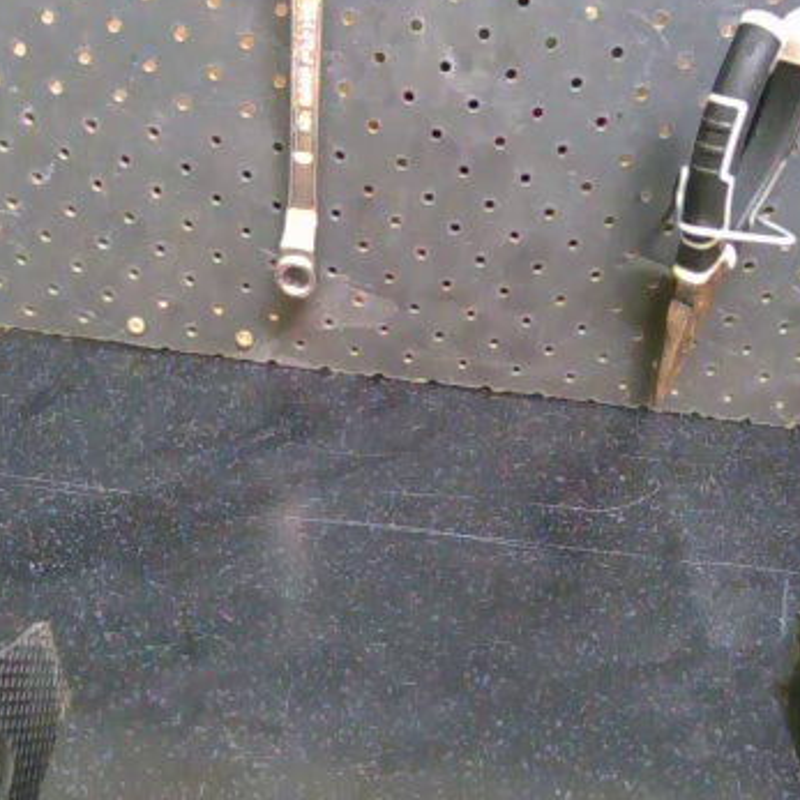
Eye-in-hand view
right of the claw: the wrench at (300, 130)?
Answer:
no
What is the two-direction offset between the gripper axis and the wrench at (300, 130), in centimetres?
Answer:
5.6 cm to the left and 3.3 cm up
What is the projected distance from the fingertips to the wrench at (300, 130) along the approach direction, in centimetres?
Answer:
approximately 23.4 cm
